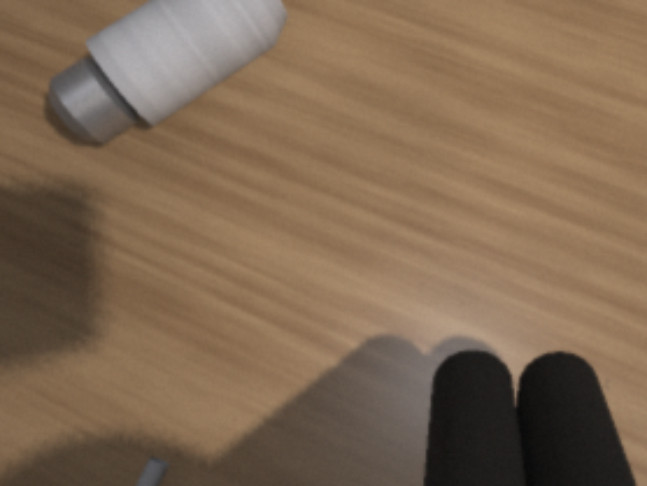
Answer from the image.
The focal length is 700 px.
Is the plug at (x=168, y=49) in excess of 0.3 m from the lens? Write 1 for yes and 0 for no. 0
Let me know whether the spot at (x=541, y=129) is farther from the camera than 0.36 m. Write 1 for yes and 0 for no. 0
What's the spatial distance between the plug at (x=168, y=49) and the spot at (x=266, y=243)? roughly 0.048 m
